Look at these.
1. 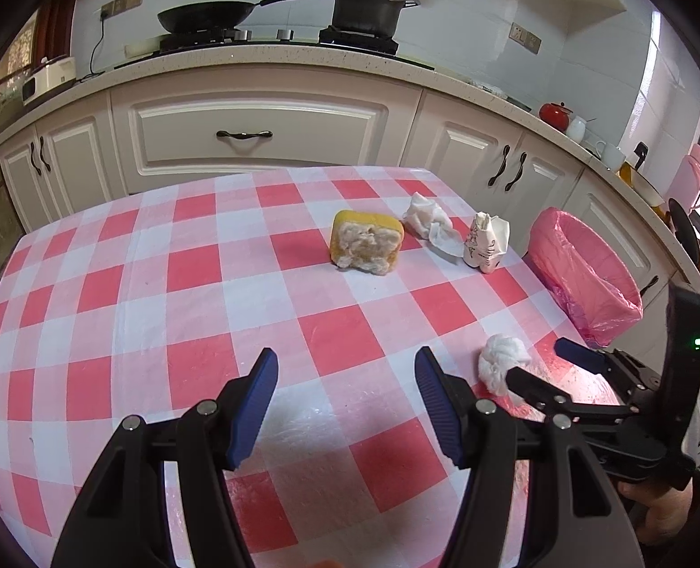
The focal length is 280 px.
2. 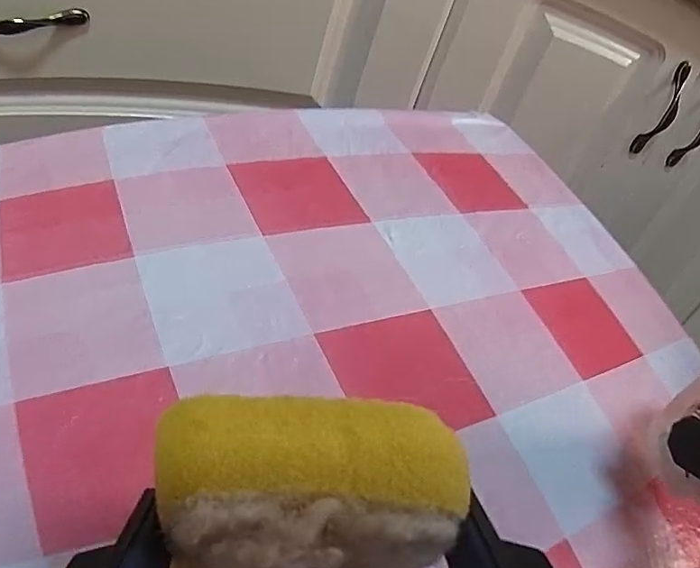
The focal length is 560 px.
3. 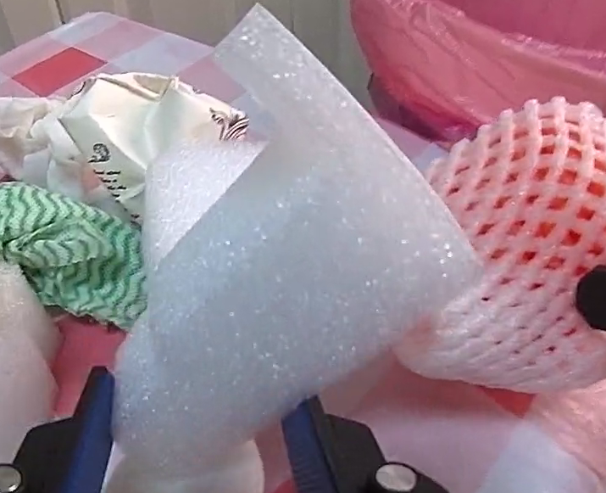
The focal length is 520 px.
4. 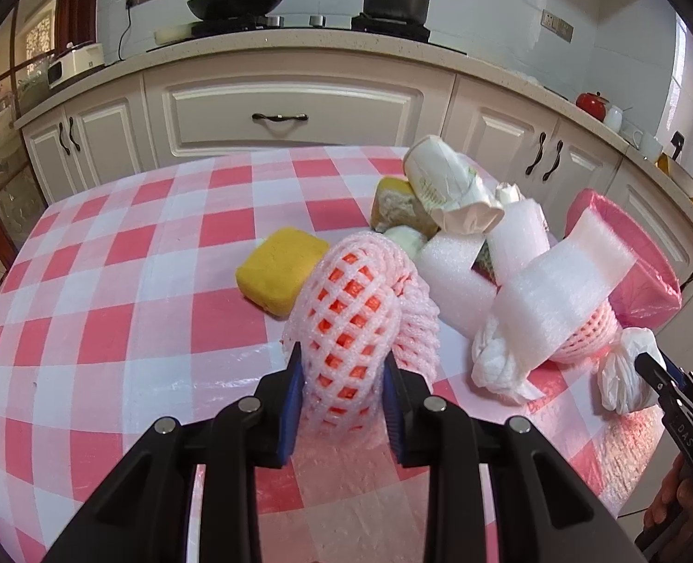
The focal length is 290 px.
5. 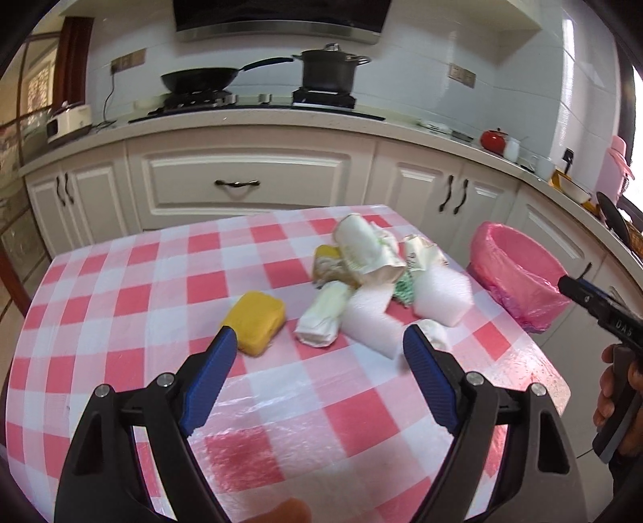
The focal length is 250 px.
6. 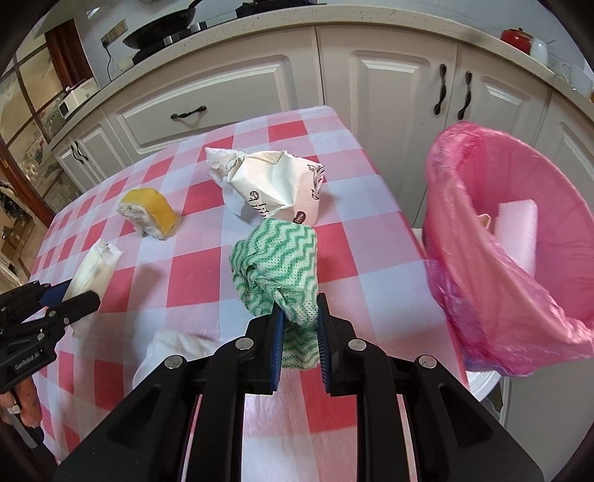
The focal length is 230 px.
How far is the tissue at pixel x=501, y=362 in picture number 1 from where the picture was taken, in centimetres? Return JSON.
{"answer_cm": 19.2}
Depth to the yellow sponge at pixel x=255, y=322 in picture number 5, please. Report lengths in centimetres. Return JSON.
{"answer_cm": 23.9}
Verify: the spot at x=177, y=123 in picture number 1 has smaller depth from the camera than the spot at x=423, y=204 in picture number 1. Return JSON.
{"answer": false}
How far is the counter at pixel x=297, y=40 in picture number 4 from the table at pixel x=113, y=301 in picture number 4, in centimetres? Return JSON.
{"answer_cm": 54.1}
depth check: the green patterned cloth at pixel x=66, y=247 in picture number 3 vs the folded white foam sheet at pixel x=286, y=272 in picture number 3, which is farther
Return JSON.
{"answer": "green patterned cloth"}
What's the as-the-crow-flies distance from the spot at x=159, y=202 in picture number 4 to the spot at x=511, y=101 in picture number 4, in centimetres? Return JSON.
{"answer_cm": 71.0}
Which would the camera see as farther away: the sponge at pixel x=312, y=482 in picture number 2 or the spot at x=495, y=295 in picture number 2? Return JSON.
{"answer": "spot at x=495, y=295 in picture number 2"}
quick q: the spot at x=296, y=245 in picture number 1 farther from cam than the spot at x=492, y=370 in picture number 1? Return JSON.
{"answer": true}
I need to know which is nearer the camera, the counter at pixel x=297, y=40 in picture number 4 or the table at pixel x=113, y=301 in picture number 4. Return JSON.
{"answer": "table"}
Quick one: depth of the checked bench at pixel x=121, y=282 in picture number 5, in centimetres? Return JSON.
{"answer_cm": 28.8}
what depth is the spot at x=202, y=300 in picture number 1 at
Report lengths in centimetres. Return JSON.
{"answer_cm": 22.2}
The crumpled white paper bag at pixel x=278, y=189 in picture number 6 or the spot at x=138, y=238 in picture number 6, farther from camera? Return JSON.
{"answer": "spot at x=138, y=238 in picture number 6"}
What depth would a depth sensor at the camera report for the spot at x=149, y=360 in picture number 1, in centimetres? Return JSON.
{"answer_cm": 17.2}
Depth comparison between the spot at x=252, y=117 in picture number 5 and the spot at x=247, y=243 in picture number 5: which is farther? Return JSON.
{"answer": "spot at x=252, y=117 in picture number 5"}
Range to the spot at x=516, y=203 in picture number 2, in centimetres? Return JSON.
{"answer_cm": 32.7}
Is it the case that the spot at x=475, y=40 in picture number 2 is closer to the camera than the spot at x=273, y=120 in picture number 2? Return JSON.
{"answer": false}
